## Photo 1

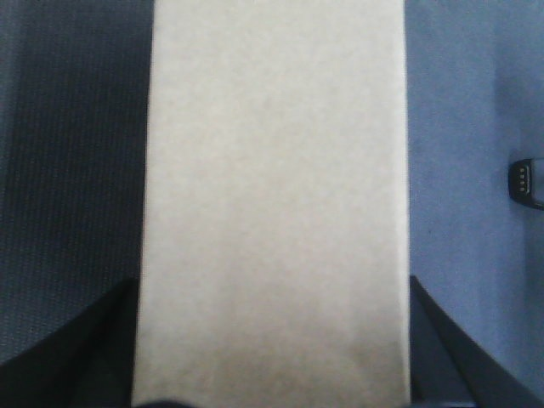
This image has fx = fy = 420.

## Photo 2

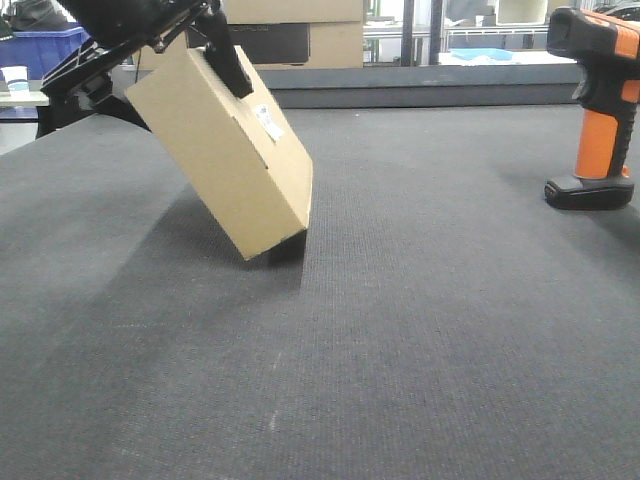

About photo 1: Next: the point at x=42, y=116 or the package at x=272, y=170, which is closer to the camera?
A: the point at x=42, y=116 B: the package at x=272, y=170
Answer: B: the package at x=272, y=170
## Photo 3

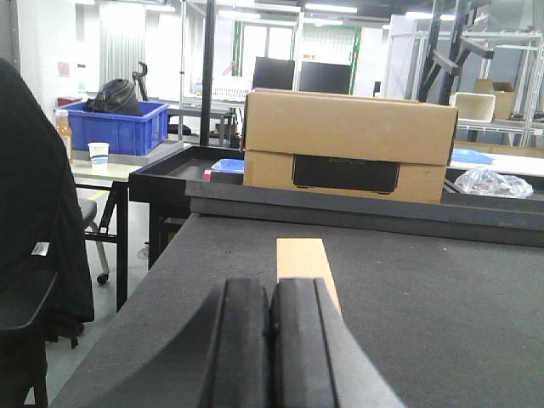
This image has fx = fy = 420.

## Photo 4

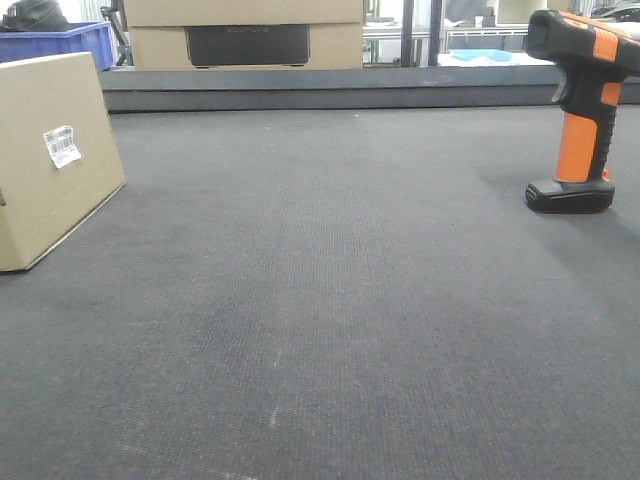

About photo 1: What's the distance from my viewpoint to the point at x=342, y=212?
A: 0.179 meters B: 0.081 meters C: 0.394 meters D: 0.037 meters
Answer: B: 0.081 meters
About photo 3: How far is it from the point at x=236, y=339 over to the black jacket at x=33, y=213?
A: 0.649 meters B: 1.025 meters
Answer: B: 1.025 meters
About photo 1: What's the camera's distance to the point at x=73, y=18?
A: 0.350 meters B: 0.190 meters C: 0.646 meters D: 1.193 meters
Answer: B: 0.190 meters
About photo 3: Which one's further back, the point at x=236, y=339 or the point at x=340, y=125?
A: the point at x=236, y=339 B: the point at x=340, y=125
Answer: B: the point at x=340, y=125
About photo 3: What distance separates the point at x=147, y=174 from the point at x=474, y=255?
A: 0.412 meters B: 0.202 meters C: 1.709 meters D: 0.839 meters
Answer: D: 0.839 meters
